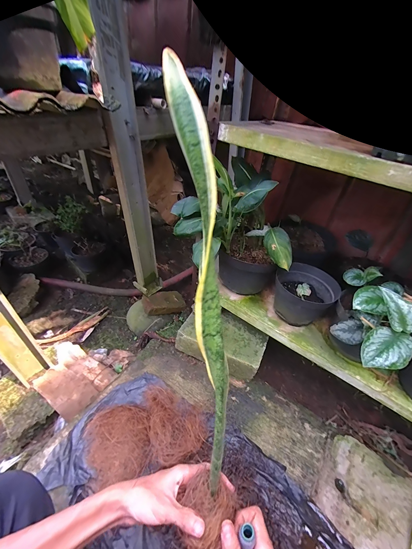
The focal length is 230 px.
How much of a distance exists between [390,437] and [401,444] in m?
0.03

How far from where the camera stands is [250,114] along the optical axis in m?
0.92

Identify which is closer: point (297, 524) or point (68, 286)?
point (297, 524)

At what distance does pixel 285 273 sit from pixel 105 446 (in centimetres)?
65.4

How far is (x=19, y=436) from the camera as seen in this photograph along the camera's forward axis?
563 mm

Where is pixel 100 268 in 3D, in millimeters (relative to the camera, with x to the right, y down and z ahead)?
(-507, -27, 1112)

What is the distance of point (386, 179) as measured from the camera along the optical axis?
369 mm

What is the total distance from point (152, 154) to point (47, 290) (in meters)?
0.77

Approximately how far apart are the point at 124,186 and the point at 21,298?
676 millimetres

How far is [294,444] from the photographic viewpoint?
0.57 meters

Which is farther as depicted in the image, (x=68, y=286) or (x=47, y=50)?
(x=68, y=286)

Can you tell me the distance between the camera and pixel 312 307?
1.961 feet

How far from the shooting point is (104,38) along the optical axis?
1.578 feet

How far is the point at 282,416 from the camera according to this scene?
2.048ft

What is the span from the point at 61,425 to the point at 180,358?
0.35 m

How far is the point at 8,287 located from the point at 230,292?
91.0 cm

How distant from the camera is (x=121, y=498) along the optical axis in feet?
0.98

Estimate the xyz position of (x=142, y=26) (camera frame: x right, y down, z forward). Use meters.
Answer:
(-0.333, -1.295, 1.200)

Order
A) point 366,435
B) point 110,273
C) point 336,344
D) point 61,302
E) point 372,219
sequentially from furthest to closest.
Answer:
point 110,273, point 61,302, point 372,219, point 366,435, point 336,344

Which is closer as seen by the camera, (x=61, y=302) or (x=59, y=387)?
(x=59, y=387)

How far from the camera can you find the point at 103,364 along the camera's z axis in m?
0.72

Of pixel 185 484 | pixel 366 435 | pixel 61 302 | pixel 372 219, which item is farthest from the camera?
pixel 61 302

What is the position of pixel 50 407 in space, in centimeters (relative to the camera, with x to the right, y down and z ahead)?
(-41.4, 35.3, 61.4)
